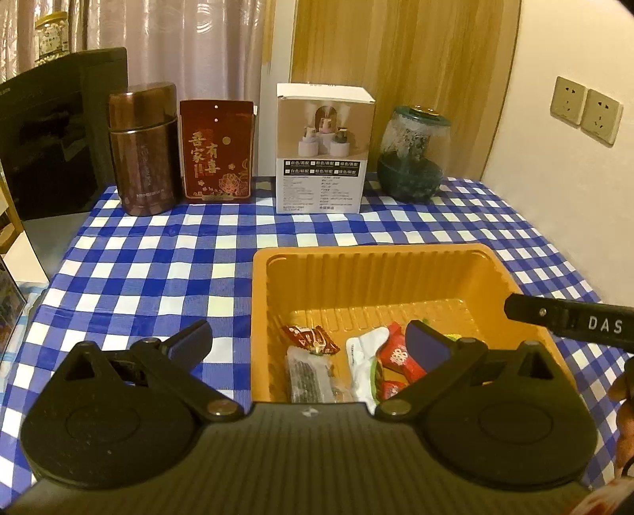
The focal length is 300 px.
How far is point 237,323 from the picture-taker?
0.934 feet

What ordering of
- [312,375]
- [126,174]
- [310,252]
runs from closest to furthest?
[312,375], [310,252], [126,174]

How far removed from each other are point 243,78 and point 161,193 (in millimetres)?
984

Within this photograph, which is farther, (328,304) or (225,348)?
(328,304)

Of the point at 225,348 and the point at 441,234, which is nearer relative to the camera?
the point at 225,348

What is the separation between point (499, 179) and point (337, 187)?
1.525 ft

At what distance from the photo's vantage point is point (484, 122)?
56.3cm

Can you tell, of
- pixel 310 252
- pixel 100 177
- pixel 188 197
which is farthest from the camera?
pixel 100 177

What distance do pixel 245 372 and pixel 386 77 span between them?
1.732ft

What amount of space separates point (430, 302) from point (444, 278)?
0.111ft

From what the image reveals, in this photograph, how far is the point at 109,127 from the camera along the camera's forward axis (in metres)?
0.327

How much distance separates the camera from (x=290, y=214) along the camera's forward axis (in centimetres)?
45.2

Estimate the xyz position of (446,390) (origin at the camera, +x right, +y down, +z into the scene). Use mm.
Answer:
(35, 36, 65)

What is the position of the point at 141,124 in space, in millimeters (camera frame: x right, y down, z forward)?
(-235, -175, 339)

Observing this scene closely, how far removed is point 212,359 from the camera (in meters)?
0.248

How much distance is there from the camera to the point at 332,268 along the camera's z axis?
0.965 feet

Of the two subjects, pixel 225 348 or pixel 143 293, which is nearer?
pixel 225 348

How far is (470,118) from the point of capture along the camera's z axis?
0.553 meters

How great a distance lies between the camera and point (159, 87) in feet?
1.090

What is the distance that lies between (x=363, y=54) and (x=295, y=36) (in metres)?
0.124

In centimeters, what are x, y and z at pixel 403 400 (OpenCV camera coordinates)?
(2.3, 3.6, 6.2)

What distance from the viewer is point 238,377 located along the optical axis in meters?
0.238

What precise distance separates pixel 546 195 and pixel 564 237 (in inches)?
3.87
